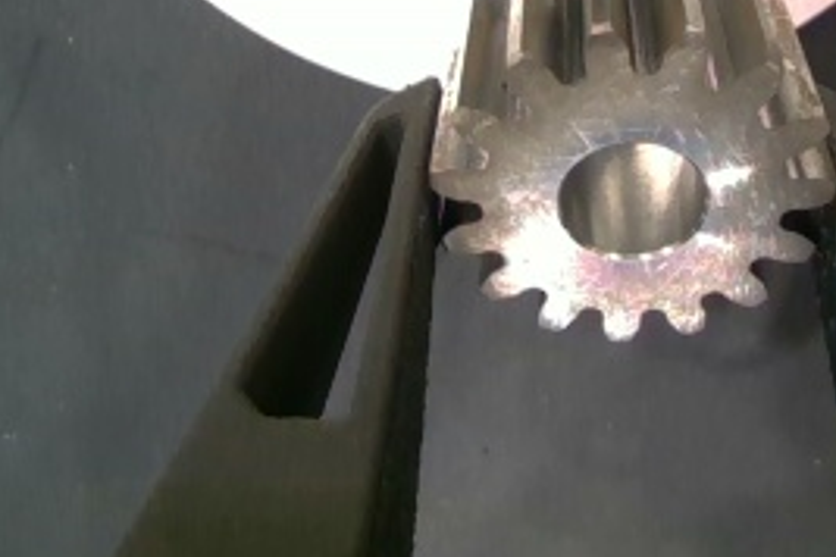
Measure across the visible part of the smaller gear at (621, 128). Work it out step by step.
Real size: about 3.9 cm
Edges: (439, 128), (828, 128)
Size in pixels = 828 - 439 = 389 px
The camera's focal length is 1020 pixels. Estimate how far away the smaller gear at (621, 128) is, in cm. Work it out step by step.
Depth = focal length * real size / size in pixels = 1020 * 3.9 / 389 = 10.2 cm
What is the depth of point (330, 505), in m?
0.070
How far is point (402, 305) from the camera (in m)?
0.089
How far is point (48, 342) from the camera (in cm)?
20.1
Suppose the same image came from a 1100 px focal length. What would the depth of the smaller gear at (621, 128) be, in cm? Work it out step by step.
Depth = focal length * real size / size in pixels = 1100 * 3.9 / 389 = 11.0 cm
